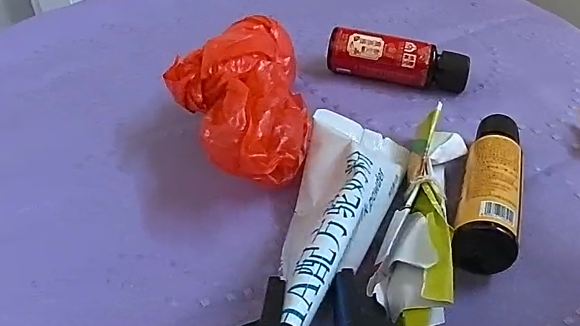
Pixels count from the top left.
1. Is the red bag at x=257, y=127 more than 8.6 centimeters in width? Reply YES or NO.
NO
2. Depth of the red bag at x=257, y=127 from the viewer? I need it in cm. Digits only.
14.4
